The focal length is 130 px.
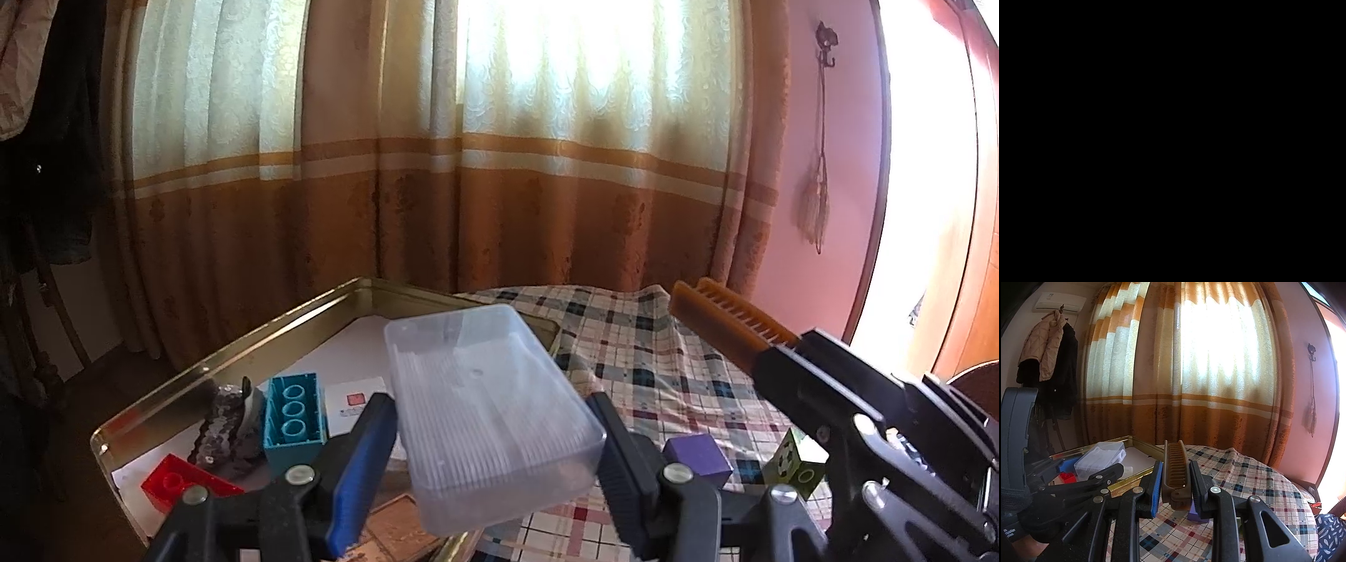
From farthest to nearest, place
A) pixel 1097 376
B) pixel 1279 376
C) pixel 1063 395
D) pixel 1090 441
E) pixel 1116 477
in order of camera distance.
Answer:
pixel 1090 441 → pixel 1097 376 → pixel 1063 395 → pixel 1279 376 → pixel 1116 477

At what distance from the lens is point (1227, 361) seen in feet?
1.961

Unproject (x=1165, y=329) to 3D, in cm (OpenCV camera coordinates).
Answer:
(-6.6, -67.4, 69.4)

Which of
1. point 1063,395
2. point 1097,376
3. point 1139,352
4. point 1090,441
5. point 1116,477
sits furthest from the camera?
point 1090,441

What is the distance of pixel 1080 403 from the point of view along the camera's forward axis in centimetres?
125.8

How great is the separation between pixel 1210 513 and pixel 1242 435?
0.663 metres

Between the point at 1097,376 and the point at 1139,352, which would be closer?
the point at 1139,352

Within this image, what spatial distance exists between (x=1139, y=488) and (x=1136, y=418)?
0.751m

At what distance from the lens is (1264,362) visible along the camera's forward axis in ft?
1.629

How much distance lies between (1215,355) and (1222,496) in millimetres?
718

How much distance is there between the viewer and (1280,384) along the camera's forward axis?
0.443 m

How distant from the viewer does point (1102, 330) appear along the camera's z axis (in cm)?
97.4

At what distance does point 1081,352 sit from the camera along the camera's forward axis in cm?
111.4

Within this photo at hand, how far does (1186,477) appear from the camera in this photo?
0.100 meters

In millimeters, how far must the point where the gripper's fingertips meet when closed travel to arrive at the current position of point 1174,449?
21

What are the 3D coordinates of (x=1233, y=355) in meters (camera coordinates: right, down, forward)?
(0.305, -0.390, 0.565)

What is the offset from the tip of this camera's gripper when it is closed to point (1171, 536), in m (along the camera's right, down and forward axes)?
(-0.007, 0.123, 0.024)

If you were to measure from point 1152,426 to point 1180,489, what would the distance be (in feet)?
2.546

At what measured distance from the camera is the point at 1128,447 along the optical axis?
0.418 metres

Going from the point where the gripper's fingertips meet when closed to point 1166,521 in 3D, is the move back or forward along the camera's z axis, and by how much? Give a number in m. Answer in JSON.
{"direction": "forward", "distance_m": 0.053}

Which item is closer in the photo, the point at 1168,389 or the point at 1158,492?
the point at 1158,492

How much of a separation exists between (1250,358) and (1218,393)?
282mm

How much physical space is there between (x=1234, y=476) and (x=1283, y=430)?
40.5 cm

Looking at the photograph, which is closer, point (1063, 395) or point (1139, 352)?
point (1139, 352)

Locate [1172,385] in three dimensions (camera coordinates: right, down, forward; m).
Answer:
(-0.014, -0.264, 0.743)

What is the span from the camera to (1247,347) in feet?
1.706

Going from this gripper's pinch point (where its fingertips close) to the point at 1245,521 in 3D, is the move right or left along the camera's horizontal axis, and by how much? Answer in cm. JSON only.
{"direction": "right", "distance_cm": 4.0}
